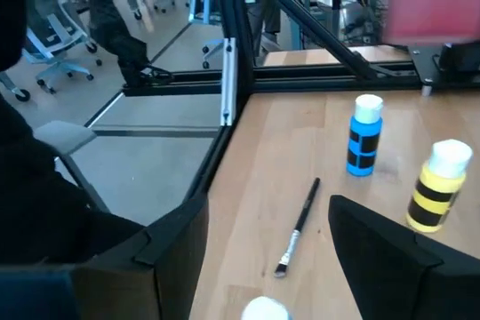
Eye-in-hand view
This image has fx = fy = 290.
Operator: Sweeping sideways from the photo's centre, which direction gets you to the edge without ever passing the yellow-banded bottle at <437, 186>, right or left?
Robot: left
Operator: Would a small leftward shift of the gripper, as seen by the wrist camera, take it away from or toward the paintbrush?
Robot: away from
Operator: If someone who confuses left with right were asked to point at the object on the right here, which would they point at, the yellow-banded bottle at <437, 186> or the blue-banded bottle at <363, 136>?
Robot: the blue-banded bottle
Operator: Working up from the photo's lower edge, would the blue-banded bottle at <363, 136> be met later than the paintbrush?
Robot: yes
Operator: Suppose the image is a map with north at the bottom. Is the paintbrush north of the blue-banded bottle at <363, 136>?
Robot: yes
